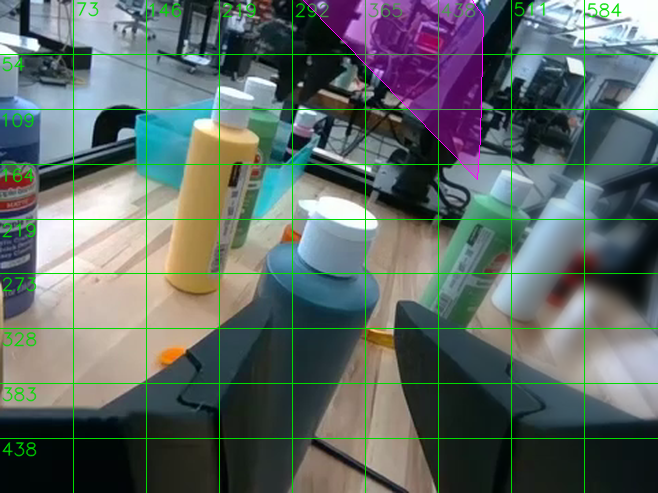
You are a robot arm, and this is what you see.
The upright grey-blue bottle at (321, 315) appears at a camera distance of 16.9 cm.
